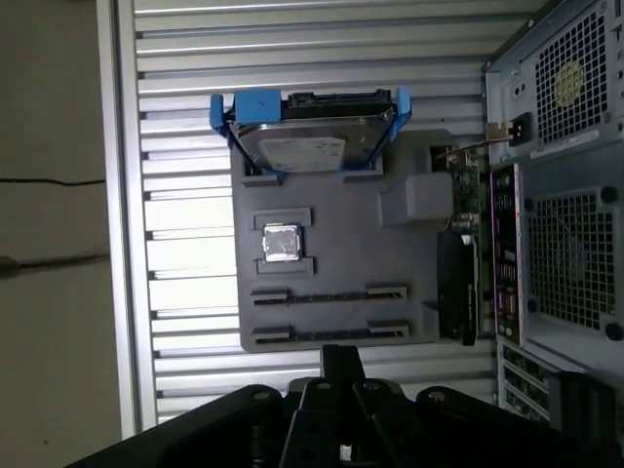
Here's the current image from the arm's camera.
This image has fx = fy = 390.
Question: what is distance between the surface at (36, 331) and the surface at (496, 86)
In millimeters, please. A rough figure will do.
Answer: around 1364mm

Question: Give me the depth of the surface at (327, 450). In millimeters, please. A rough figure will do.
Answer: around 79mm

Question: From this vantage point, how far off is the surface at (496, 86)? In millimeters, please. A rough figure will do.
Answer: around 368mm

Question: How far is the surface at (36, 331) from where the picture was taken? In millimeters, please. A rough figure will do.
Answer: around 1163mm

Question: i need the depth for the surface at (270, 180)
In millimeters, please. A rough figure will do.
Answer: around 339mm

